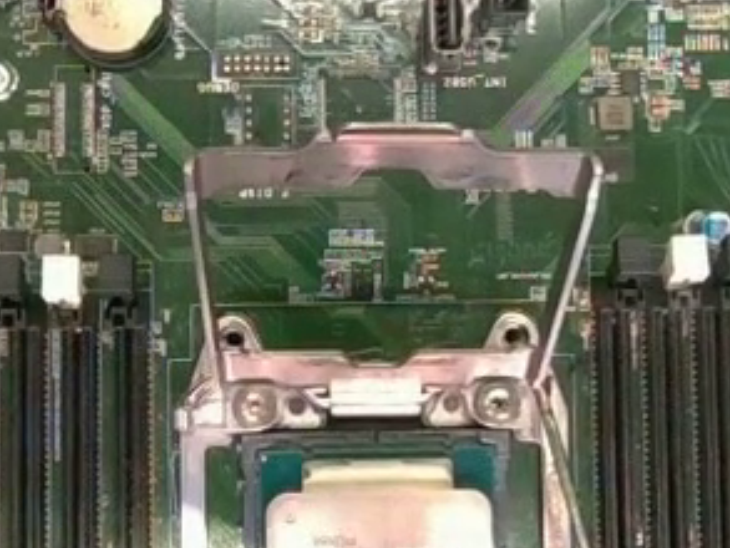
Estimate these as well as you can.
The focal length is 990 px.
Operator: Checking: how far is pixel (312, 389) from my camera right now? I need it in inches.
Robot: approx. 7.5 inches
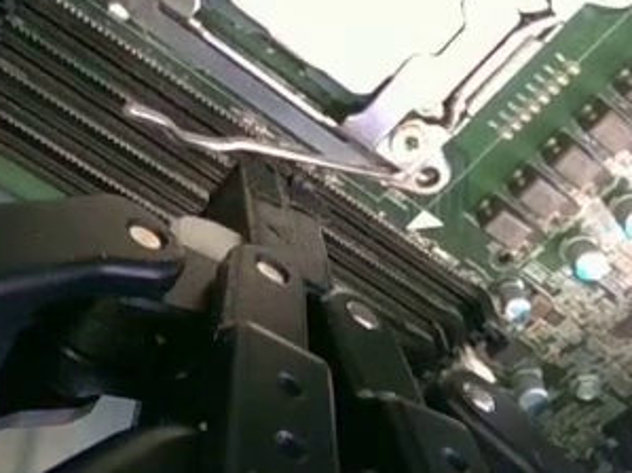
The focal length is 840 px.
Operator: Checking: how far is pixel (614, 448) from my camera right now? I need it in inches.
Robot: approx. 9.7 inches
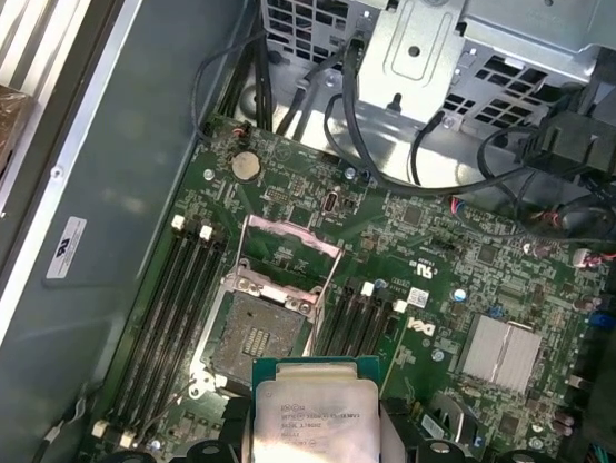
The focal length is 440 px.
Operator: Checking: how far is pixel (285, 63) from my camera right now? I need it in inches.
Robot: approx. 13.4 inches
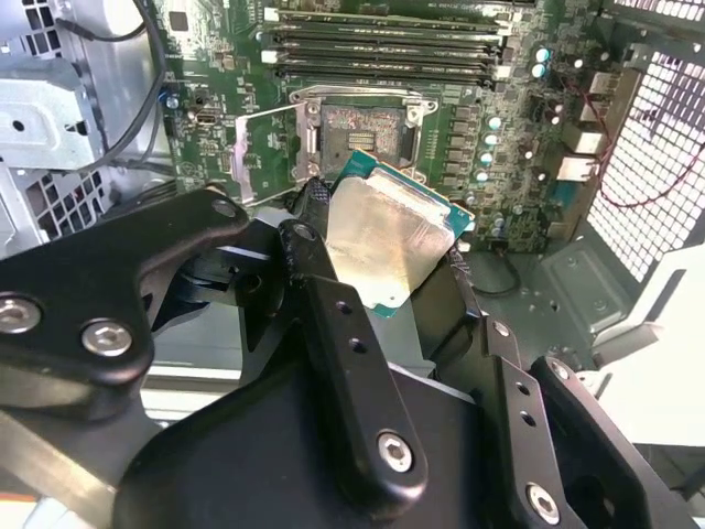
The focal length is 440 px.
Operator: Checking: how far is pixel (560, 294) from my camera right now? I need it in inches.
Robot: approx. 11.5 inches
